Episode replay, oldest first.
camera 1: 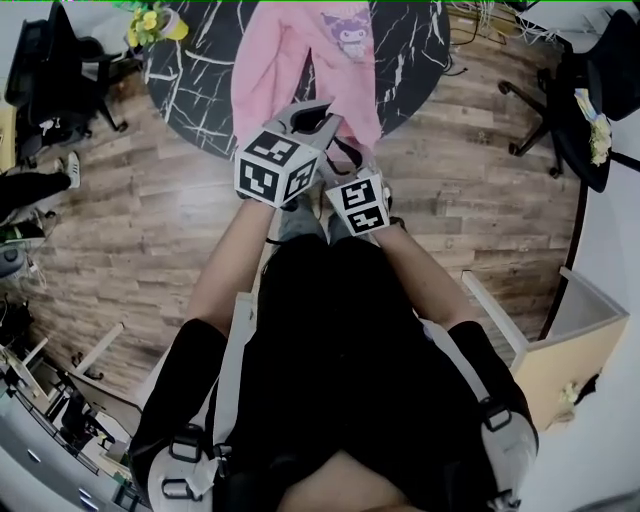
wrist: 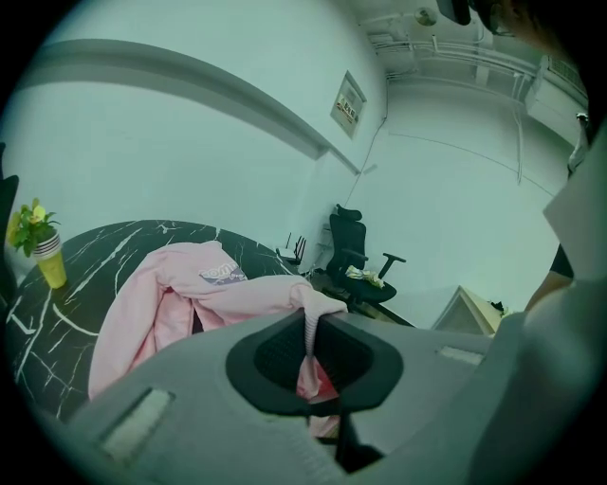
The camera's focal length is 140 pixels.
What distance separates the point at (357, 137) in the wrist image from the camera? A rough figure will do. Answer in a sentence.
The distance between the lens and the point at (357, 137) in the wrist image is 131 centimeters.

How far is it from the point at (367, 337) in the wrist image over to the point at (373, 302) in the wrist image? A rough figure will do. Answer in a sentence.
Measured in 3D, the distance from the point at (367, 337) in the wrist image to the point at (373, 302) in the wrist image is 118 centimeters.

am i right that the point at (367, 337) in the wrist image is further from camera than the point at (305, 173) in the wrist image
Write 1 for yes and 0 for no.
0

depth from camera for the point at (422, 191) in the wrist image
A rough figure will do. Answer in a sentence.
The estimated depth of the point at (422, 191) in the wrist image from the camera is 124 centimeters.

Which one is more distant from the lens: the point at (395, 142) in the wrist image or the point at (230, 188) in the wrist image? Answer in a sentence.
Of the point at (395, 142) in the wrist image and the point at (230, 188) in the wrist image, the more remote from the camera is the point at (395, 142) in the wrist image.

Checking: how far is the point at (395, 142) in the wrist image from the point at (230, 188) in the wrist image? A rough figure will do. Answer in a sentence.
distance from the point at (395, 142) in the wrist image to the point at (230, 188) in the wrist image is roughly 187 centimeters

